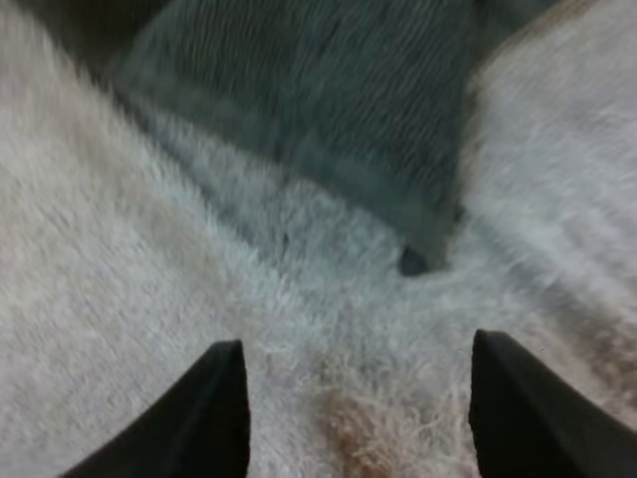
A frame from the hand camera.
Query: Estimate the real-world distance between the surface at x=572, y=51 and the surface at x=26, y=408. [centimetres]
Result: 18.9
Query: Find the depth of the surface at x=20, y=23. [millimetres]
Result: 205
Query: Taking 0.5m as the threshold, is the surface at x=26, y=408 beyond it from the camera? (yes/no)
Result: No
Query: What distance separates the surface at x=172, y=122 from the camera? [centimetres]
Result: 18.8
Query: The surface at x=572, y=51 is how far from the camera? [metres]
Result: 0.171
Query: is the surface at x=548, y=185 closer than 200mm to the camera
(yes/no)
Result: Yes
